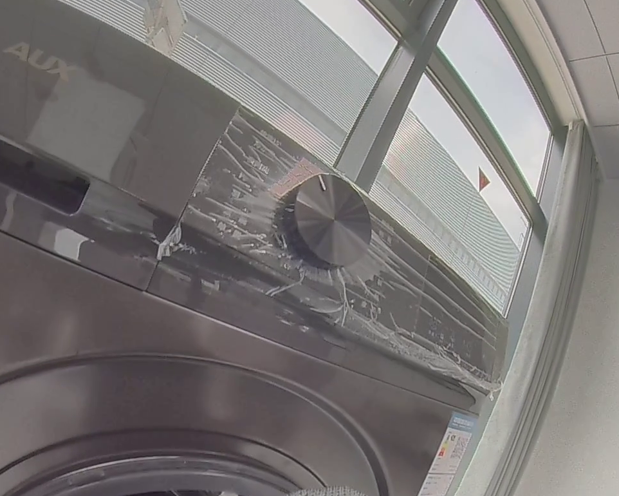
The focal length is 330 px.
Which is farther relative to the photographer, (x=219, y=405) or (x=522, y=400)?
(x=522, y=400)

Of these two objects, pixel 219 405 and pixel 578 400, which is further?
pixel 578 400

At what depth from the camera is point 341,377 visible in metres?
0.22

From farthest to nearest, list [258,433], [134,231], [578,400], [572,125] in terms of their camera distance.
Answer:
1. [572,125]
2. [578,400]
3. [258,433]
4. [134,231]

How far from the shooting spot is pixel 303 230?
0.20m

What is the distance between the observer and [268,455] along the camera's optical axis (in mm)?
203

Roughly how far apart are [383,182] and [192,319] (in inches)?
45.75

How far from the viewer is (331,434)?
0.22m

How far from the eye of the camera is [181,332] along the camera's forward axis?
0.569 feet

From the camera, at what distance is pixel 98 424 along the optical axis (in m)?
0.15

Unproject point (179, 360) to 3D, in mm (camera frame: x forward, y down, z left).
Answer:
(175, 60, 74)

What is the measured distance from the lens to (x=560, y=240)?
1.75 m

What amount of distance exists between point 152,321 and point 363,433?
18.1 centimetres

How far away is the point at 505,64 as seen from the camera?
175.5 cm

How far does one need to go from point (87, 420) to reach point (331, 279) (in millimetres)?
167

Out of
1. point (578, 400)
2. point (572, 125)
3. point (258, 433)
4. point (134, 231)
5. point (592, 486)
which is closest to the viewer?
point (134, 231)

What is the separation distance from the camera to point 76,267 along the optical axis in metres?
0.15

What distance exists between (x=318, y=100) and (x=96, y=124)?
1120mm

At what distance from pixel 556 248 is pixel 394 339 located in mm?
2086

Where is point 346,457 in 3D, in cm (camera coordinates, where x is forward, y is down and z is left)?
(23.1, 16.7, -2.7)

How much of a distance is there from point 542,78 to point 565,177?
707mm

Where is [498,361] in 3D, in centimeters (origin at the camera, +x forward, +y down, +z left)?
(33.1, 12.3, -21.9)

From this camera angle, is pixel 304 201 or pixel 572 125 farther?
pixel 572 125
